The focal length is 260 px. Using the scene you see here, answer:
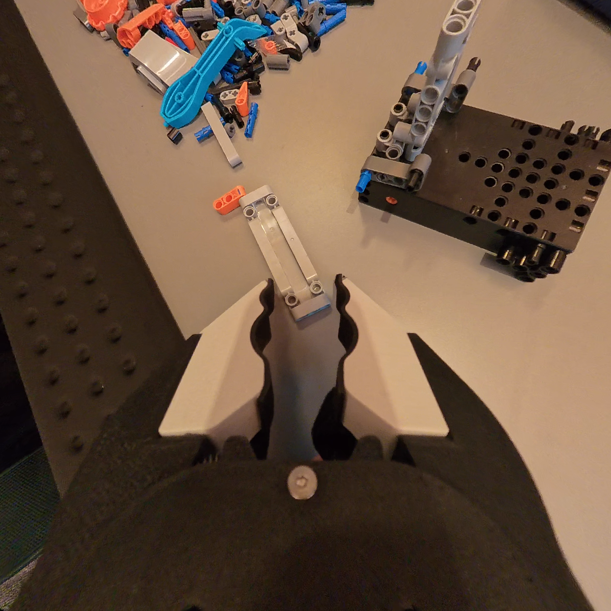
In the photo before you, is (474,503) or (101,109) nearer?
(474,503)

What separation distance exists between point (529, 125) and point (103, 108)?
0.976 feet

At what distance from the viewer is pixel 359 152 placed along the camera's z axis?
0.547ft

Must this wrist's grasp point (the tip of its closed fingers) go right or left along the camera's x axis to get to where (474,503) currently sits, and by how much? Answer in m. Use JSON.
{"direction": "right", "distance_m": 0.032}

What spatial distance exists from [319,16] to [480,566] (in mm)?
276

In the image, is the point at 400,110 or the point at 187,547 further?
the point at 400,110

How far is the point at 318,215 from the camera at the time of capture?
6.48 inches

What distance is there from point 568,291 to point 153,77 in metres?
0.306

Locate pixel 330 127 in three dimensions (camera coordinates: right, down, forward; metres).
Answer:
(0.017, -0.120, 0.173)

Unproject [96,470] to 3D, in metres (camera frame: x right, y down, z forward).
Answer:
(-0.044, 0.035, 0.054)

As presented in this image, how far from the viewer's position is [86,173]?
188 millimetres

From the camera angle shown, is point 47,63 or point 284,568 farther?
point 47,63

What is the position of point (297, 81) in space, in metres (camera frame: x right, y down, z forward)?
(-0.006, -0.160, 0.183)

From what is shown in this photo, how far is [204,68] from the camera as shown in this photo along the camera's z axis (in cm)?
18.1

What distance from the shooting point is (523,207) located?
121mm

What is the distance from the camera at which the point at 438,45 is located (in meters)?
0.084

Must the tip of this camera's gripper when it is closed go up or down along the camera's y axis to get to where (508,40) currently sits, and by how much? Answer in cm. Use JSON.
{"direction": "up", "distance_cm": 15.2}

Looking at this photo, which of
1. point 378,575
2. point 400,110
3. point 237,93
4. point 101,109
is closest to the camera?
point 378,575

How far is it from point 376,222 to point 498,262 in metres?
0.068

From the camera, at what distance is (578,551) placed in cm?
11.6

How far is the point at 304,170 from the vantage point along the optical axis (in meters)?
0.171

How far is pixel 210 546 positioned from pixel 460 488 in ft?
0.158

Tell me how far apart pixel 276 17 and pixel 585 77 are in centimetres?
20.5

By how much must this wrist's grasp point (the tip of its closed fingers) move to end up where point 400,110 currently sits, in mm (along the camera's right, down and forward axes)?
(49, -87, -19)

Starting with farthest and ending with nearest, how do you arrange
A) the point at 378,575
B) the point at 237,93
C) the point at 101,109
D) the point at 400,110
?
the point at 101,109 > the point at 237,93 > the point at 400,110 > the point at 378,575

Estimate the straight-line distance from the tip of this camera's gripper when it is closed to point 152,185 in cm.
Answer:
14.1

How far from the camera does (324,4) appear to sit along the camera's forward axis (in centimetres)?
18.4
